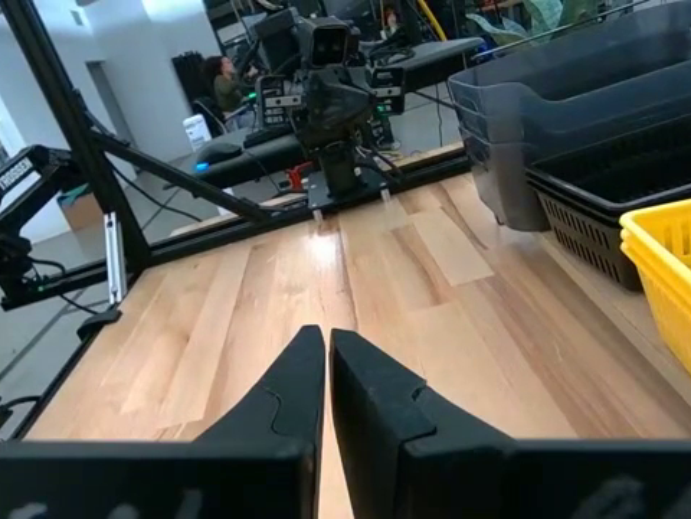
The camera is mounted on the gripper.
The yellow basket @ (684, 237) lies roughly 0.224 m from the fingertips.
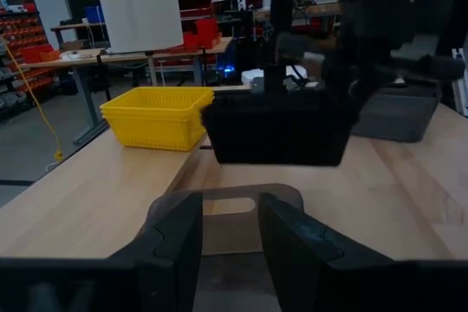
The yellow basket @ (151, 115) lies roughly 0.327 m from the fingertips.
